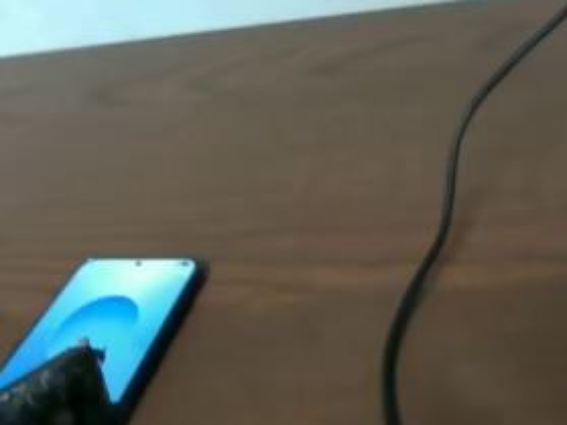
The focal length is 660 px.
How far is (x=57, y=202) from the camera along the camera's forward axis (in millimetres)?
465

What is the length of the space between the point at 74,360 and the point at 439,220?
0.273 m

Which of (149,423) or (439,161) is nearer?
(149,423)

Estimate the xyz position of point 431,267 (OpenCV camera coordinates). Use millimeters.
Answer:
(74, 27, 325)

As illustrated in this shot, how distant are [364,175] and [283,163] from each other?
0.059 meters

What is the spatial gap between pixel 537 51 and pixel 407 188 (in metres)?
0.178

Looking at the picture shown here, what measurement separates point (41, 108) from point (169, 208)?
22.6 cm

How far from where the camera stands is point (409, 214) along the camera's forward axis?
0.360m

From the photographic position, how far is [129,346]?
33.1 centimetres

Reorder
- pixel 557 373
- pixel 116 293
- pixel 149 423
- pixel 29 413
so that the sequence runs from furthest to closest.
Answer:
pixel 116 293, pixel 149 423, pixel 557 373, pixel 29 413

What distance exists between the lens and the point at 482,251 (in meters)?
0.322

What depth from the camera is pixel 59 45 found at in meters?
0.686

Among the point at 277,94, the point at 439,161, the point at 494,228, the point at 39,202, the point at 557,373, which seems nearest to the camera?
the point at 557,373

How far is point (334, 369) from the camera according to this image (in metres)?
0.295

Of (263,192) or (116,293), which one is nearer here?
(116,293)

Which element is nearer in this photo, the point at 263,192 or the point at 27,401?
the point at 27,401

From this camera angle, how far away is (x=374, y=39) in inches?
21.37

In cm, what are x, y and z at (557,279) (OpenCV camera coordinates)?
(12.8, 3.2, 29.4)

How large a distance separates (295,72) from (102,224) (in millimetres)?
194

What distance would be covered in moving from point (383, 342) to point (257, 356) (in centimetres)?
5.8

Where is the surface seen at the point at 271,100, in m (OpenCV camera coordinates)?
(-0.007, -0.084, 0.502)

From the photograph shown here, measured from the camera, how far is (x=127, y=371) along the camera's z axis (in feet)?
1.050

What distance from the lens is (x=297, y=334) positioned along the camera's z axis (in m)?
0.317
